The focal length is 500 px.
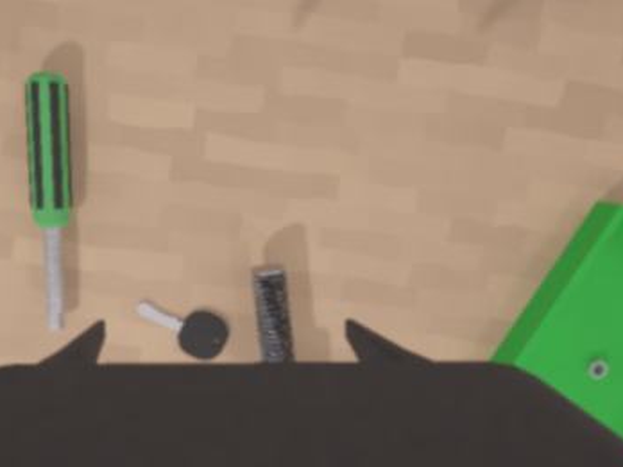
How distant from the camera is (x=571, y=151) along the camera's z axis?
318 millimetres

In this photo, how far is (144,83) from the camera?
0.254 metres

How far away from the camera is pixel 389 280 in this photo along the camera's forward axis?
304 millimetres

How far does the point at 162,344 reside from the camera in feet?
0.912

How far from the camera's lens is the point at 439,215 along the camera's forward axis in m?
0.305

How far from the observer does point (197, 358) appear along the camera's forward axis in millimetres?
281
